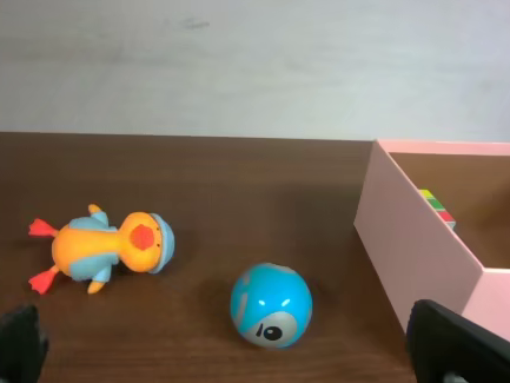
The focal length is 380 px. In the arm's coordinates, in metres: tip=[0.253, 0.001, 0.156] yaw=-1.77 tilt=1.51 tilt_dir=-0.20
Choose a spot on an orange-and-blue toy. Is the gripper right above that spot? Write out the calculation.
Orange-and-blue toy: pixel (93, 245)
Spot straight below the gripper: below the picture
Offset right in the picture ~ -0.108 m
Offset up in the picture ~ 0.181 m
Picture right, in the arm's axes = (cos(yaw), sin(yaw)) = (cos(-1.77), sin(-1.77)) = (-0.198, -0.980)
Picture up, in the arm's axes = (-sin(yaw), cos(yaw)) = (0.980, -0.198)
Move = offset right * picture right + offset up * picture up = -0.108 * (-0.198, -0.980) + 0.181 * (0.980, -0.198) = (0.199, 0.070) m
Goal = tip + move = (0.253, 0.001) + (0.199, 0.070) = (0.452, 0.071) m
Distance to move = sqrt(0.199**2 + 0.070**2) = 0.211 m
Lined up (within 0.02 m)? 0.211 >= 0.02, so no
